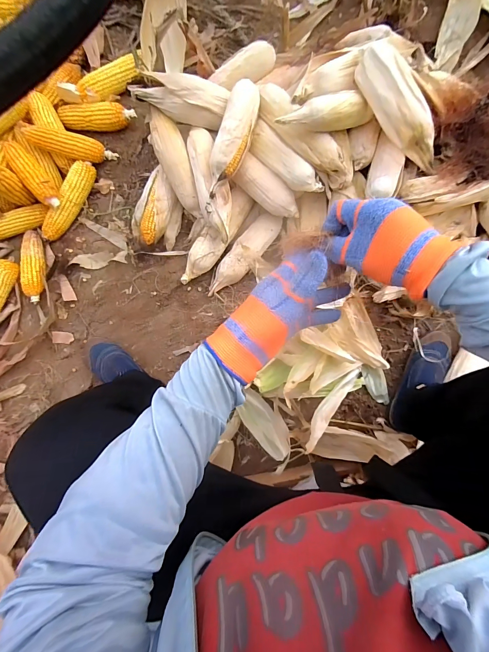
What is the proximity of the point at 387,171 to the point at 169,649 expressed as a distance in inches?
28.55

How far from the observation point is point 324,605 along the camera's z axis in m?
0.196

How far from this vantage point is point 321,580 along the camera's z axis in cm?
21.0

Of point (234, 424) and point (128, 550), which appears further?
point (234, 424)

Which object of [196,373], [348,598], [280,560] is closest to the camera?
[348,598]

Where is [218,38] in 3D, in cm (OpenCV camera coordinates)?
(-6.1, -69.3, 74.4)

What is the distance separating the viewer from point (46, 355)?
0.773 metres

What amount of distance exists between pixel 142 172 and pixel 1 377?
606 millimetres

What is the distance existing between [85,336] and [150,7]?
72.3 centimetres

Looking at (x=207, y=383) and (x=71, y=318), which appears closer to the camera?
(x=207, y=383)

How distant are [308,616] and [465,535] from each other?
125 mm

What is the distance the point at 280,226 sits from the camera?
2.343ft

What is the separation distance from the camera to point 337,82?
0.574 meters

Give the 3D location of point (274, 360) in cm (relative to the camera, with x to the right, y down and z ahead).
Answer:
(6.5, 7.6, 67.8)

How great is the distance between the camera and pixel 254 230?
27.73 inches

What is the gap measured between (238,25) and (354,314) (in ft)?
2.384

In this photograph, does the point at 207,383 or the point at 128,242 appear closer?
the point at 207,383

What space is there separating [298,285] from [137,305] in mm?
591

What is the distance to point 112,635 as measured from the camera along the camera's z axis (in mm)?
205

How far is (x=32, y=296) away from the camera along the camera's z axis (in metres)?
0.756

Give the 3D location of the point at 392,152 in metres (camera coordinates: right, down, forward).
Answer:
(0.286, -0.335, 0.599)

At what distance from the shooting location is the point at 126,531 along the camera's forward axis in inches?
9.55

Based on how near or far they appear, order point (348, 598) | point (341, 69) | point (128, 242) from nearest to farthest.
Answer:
point (348, 598), point (341, 69), point (128, 242)
